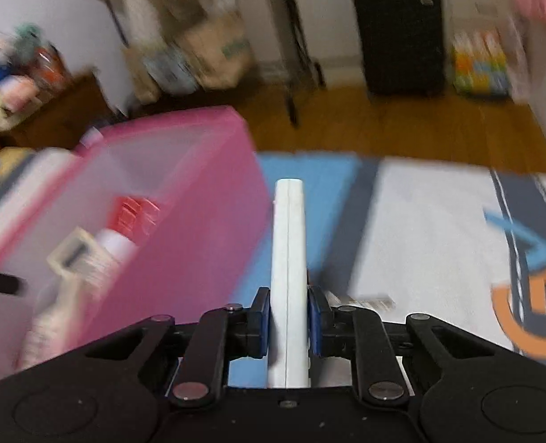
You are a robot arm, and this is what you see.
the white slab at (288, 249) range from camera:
14.2 cm
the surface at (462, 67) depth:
119.8 cm
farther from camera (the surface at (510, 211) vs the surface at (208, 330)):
The surface at (510, 211)
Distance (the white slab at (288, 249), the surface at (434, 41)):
134.9 cm
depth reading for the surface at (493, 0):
99.2 cm
